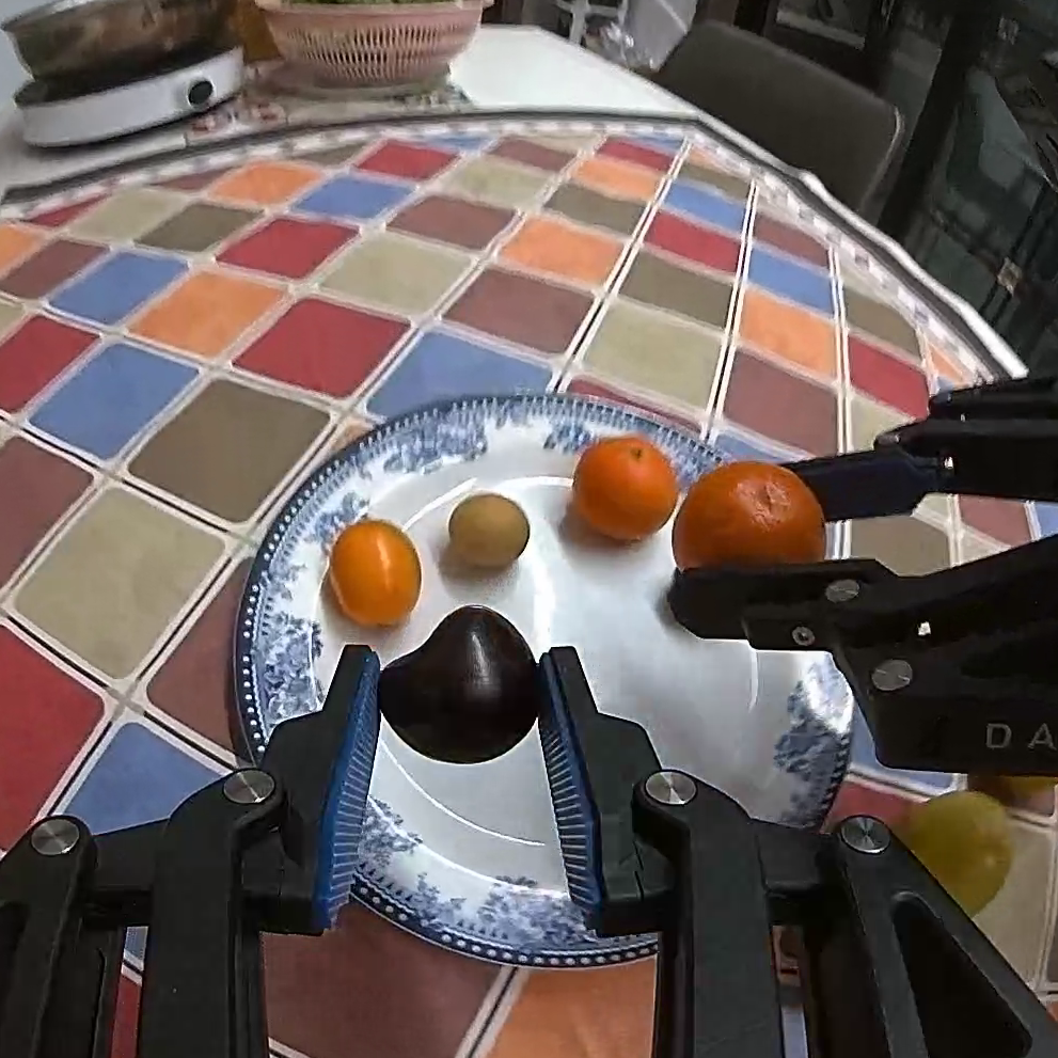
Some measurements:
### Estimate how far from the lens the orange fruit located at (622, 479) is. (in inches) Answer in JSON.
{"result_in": 9.1}

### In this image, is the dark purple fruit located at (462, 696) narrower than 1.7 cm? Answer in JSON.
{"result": false}

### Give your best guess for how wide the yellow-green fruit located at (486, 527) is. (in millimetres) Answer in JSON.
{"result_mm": 28}

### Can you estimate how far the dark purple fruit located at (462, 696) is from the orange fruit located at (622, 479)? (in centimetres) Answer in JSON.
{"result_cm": 14.3}

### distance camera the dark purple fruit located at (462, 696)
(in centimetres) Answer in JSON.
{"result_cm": 10.6}

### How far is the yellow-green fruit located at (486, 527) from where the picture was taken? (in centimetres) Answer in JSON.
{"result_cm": 22.4}

